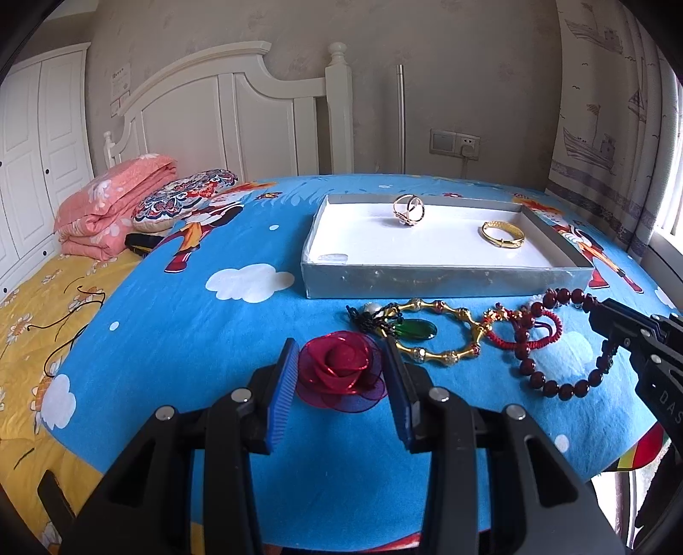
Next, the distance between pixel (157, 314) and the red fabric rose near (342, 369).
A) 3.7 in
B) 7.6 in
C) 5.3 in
B) 7.6 in
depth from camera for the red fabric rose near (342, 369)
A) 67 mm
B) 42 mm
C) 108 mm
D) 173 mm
C) 108 mm
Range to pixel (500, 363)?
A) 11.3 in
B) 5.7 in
B) 5.7 in
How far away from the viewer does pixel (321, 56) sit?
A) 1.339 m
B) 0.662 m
B) 0.662 m
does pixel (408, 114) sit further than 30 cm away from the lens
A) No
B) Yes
B) Yes
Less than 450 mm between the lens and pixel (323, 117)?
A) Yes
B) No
B) No
